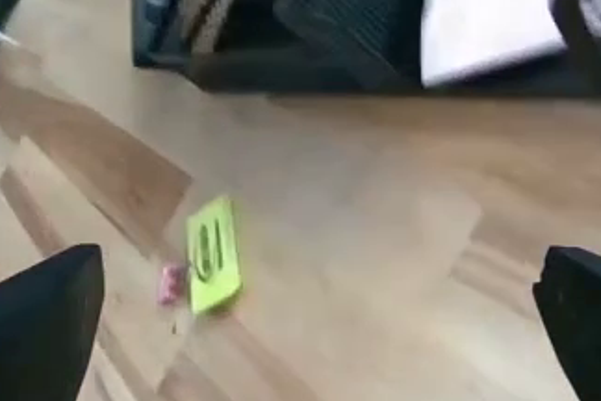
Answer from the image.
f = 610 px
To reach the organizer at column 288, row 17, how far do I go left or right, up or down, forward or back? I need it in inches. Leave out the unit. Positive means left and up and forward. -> (0.2, 1.3, 3.6)
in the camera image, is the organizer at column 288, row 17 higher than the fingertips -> yes
